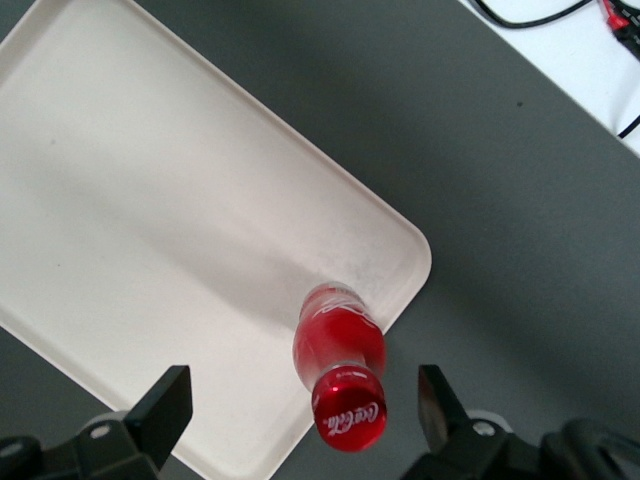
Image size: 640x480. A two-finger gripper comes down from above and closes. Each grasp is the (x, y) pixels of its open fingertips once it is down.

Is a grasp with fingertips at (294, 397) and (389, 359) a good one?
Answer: Yes

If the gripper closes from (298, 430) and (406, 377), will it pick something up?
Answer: Yes

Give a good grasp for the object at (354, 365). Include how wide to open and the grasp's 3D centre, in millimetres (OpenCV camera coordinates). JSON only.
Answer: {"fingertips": [[288, 397], [397, 369]], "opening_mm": 51, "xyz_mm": [8, 65, 174]}

